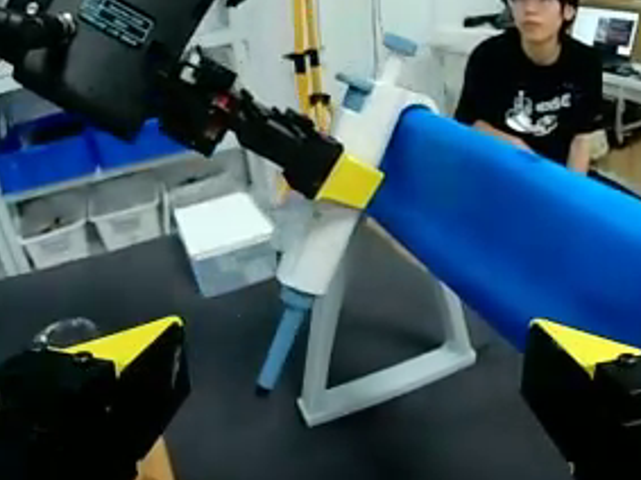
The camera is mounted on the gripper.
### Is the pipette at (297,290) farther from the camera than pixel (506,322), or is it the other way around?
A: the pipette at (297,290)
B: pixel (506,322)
A

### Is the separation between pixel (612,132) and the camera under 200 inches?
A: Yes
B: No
A

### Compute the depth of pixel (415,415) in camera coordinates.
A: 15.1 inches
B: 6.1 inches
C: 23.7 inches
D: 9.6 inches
A

